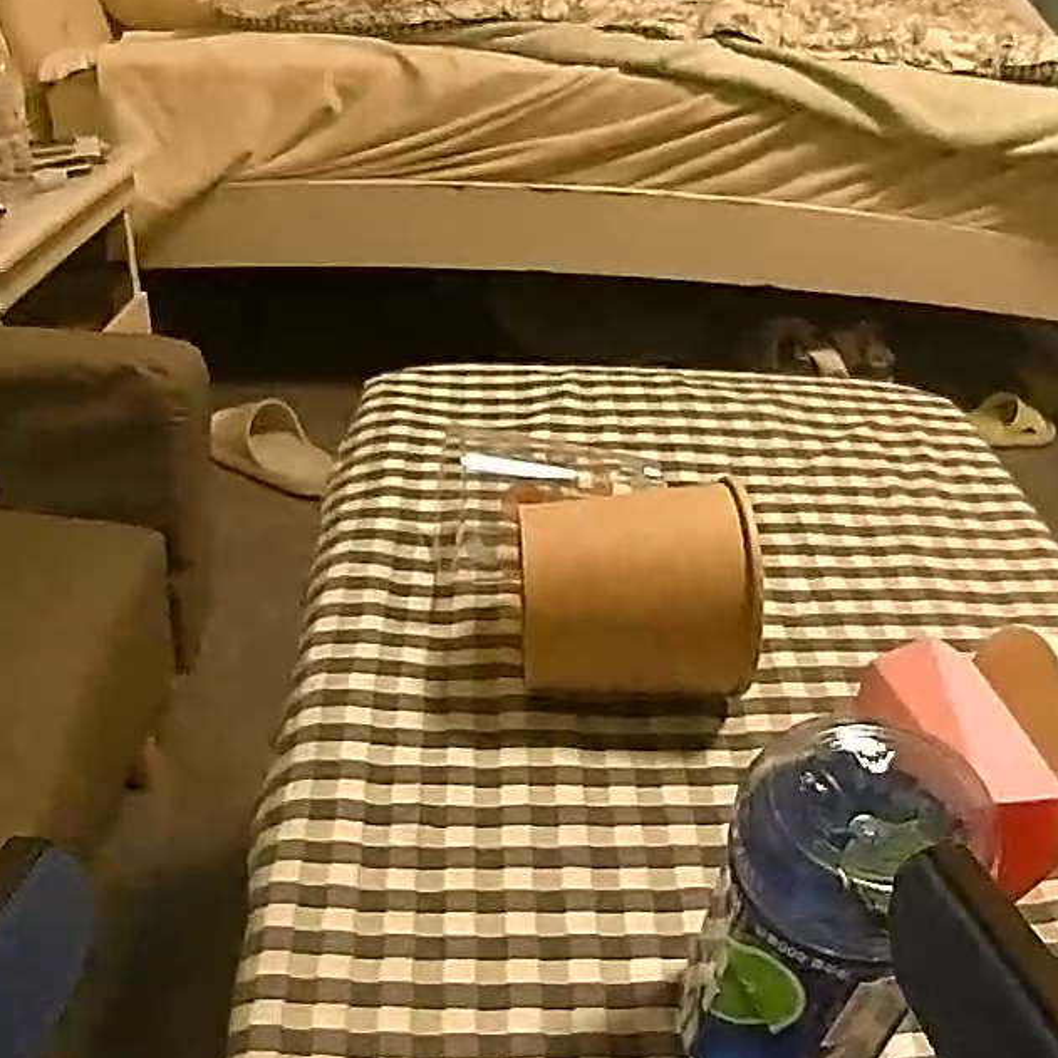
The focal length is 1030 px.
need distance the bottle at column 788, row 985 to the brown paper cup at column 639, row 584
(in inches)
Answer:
Approx. 6.6 inches
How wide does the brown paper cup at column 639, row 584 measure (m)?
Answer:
Approx. 0.087 metres
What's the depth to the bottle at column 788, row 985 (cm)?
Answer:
Approx. 23.8 centimetres
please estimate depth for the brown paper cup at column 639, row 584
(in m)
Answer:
Approx. 0.371 metres
